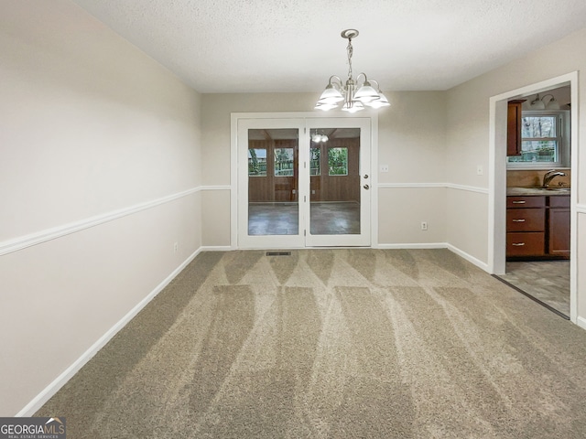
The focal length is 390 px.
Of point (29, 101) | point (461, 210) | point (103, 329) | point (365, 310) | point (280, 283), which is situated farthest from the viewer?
point (461, 210)

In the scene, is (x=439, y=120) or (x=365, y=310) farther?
(x=439, y=120)

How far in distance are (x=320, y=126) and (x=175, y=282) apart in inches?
116

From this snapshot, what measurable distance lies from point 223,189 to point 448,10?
12.2ft

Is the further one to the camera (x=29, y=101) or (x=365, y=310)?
(x=365, y=310)

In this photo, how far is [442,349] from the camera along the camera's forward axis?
2518 millimetres

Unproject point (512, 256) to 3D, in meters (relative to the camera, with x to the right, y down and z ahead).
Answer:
(2.70, 0.46, 4.77)

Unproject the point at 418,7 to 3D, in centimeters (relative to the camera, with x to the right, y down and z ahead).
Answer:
(82, -139, 253)

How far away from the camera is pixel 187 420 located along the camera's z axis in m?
1.83

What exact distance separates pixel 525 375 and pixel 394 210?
3.57 meters

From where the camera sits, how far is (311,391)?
6.74ft

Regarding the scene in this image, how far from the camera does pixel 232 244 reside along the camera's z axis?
18.4 ft

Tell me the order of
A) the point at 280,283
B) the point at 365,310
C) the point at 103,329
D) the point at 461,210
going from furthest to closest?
the point at 461,210
the point at 280,283
the point at 365,310
the point at 103,329

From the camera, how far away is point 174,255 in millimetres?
4277

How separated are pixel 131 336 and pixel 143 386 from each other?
76 centimetres

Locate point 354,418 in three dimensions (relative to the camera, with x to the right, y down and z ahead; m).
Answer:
(0.29, 0.95, 1.84)

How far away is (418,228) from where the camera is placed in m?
5.62

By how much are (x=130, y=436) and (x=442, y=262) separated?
400 cm

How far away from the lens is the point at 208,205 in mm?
5555

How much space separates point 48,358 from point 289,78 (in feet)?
11.9

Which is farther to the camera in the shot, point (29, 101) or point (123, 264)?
point (123, 264)

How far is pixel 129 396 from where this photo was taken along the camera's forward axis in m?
2.02

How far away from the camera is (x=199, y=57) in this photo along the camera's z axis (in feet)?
11.7
